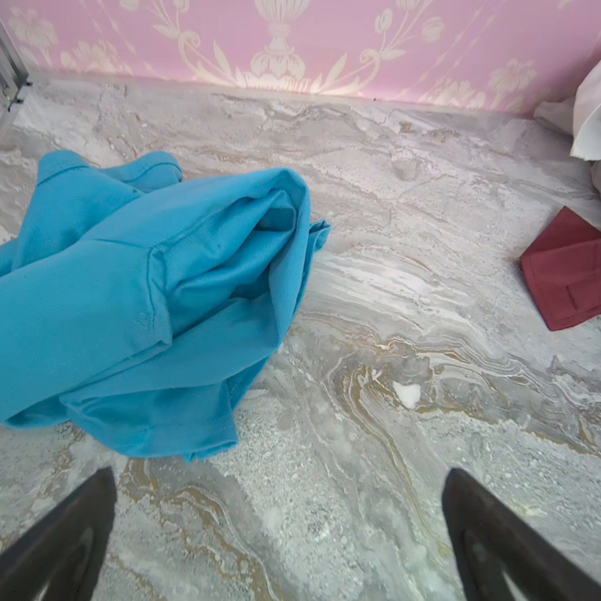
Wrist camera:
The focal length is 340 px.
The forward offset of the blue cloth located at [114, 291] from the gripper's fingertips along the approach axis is 10.9cm.
